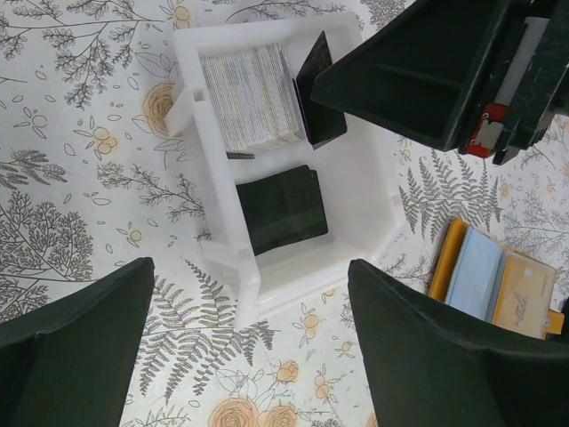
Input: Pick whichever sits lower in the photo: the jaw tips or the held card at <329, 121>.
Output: the jaw tips
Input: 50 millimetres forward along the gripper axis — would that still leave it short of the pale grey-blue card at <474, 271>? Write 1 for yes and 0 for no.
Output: 1
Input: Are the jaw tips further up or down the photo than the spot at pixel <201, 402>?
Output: up
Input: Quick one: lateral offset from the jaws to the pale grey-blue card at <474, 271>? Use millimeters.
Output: 215 to the right
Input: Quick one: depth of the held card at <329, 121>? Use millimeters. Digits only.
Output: 224
